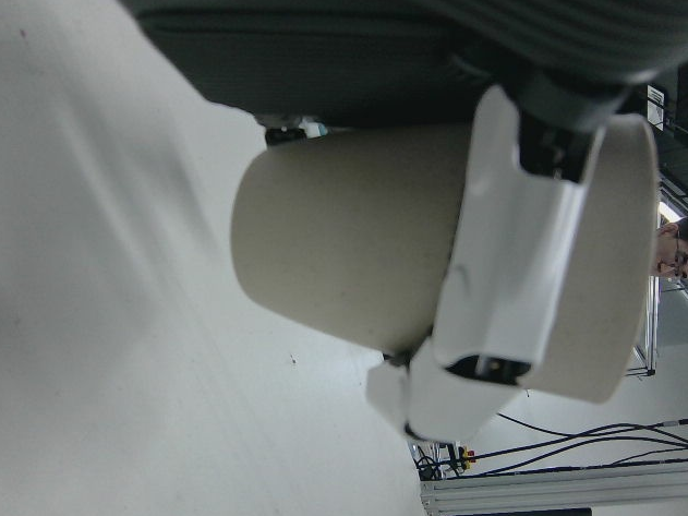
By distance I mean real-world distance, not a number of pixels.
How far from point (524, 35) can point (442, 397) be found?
64mm

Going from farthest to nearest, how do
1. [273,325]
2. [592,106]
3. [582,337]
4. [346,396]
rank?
[346,396] → [273,325] → [582,337] → [592,106]

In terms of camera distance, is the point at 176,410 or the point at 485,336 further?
the point at 176,410

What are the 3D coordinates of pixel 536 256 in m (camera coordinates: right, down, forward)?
(0.029, 0.000, 0.077)

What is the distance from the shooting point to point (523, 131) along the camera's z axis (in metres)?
0.074

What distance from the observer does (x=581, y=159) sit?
73 millimetres

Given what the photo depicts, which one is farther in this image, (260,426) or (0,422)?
(260,426)

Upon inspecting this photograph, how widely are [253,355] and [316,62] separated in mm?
281

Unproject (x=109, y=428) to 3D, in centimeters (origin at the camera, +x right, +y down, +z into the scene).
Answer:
(-9.3, 6.8, 20.1)

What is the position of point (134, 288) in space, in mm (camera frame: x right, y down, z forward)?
(-96, 14, 230)

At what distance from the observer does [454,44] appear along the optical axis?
0.074 meters

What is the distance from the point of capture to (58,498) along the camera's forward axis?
17.3cm

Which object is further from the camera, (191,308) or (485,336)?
(191,308)

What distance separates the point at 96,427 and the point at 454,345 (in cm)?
16.5

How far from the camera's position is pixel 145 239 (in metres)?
0.244

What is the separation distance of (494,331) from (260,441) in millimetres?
280

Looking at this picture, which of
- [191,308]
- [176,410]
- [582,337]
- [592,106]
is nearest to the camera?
[592,106]

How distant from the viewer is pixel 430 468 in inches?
39.18

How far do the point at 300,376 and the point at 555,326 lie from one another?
1.139ft

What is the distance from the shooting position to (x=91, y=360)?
7.76 inches

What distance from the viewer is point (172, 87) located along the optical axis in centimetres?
29.5

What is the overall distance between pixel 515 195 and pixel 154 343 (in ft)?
0.673

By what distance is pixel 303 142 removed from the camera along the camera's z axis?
13.4cm
